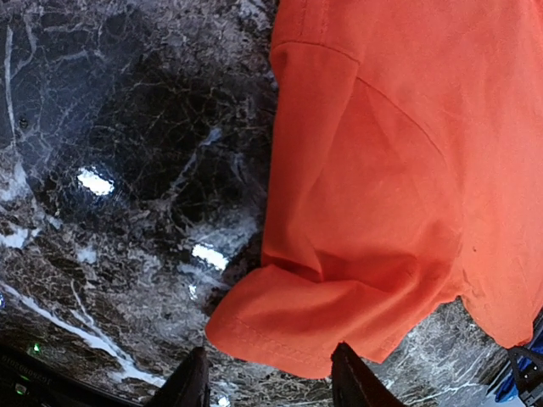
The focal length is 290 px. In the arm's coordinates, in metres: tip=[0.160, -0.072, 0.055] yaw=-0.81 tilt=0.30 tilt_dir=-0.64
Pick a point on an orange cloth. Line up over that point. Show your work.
Orange cloth: at (405, 199)
Going straight down, the gripper lands at: (253, 315)
Gap right in the image ≈ 0.081 m
Gap up in the image ≈ 0.037 m
Image right, in the arm's axes = (cos(yaw), sin(yaw)) = (cos(-0.81), sin(-0.81)) = (0.689, -0.724)
Image up, in the arm's axes = (-sin(yaw), cos(yaw)) = (0.724, 0.689)
Move = gap right × image right + gap up × image up = 0.081 × (0.689, -0.724) + 0.037 × (0.724, 0.689) = (0.083, -0.033) m
Goal = tip + move = (0.160, -0.072) + (0.083, -0.033) = (0.243, -0.105) m
Length of the move = √(0.083² + (-0.033)²) = 0.089 m
Already lined up (within 0.02 m)? 0.089 ≥ 0.02, so no
